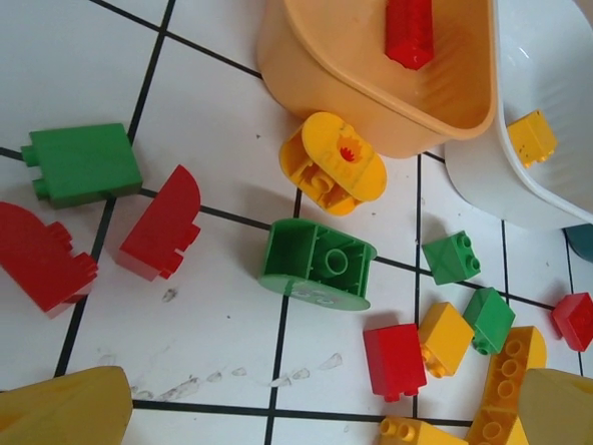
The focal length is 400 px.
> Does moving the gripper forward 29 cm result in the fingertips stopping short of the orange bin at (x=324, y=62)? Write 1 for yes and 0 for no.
0
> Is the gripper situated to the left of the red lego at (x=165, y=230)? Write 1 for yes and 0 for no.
0
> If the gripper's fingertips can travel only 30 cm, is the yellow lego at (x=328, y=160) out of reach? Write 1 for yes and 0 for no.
0
